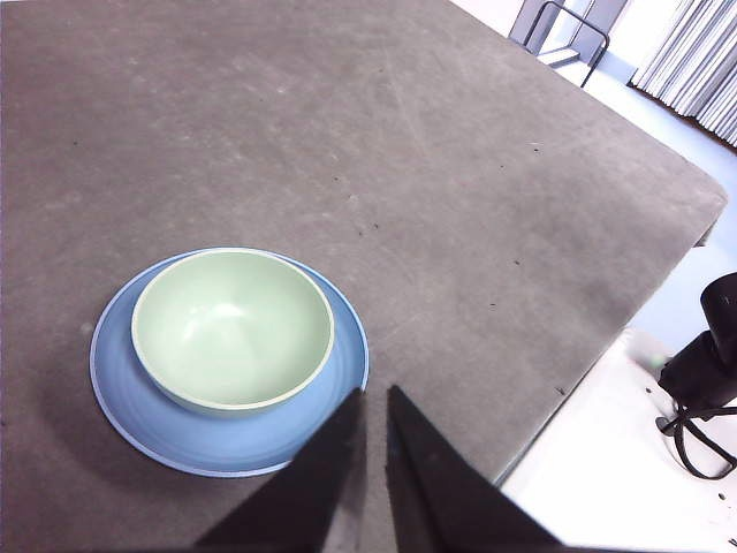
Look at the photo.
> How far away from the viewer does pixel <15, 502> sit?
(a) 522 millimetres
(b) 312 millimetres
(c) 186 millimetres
b
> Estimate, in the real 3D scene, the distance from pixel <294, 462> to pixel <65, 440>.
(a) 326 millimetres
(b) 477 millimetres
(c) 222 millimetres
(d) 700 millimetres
a
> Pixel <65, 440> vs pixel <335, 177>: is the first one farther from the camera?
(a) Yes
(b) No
b
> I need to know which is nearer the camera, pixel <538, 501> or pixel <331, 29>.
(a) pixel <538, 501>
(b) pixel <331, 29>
a
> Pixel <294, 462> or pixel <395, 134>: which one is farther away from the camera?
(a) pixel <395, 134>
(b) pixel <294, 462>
a
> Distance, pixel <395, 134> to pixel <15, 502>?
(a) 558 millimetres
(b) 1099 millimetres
a
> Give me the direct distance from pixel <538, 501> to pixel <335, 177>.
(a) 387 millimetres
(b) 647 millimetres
a
